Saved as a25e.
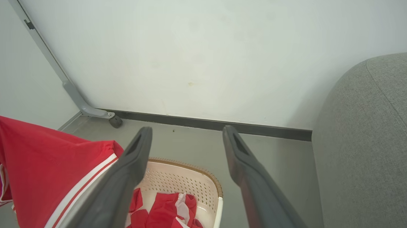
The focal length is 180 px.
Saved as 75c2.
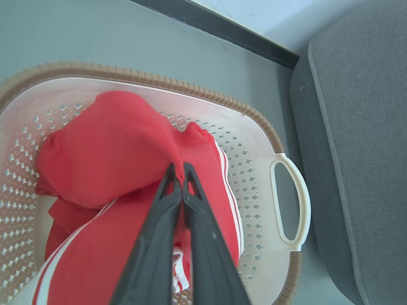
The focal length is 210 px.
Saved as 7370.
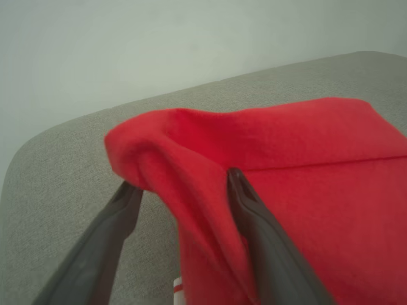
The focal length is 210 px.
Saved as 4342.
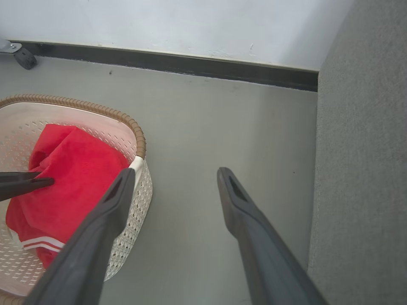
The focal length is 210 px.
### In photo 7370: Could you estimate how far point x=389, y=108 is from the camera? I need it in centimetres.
That's 27.2 centimetres.

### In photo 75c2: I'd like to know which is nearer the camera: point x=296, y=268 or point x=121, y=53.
Point x=296, y=268 is nearer the lens.

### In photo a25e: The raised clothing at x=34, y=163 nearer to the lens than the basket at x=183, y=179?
Yep

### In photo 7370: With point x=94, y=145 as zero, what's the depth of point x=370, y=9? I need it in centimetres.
Roughly 34.0 centimetres farther from the camera.

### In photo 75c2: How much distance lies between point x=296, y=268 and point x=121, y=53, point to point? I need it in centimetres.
Around 40.1 centimetres, point to point.

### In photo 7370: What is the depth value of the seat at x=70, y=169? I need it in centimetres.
Estimated at 20.0 centimetres.

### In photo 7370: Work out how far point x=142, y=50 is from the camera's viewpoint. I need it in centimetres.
The camera is 37.7 centimetres from point x=142, y=50.

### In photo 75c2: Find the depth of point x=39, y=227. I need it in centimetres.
Maybe 20.9 centimetres.

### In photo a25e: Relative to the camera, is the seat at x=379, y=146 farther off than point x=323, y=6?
Nope

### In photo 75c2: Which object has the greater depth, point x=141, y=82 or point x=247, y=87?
The farther one is point x=247, y=87.

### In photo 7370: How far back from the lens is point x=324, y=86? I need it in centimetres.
Around 31.5 centimetres.

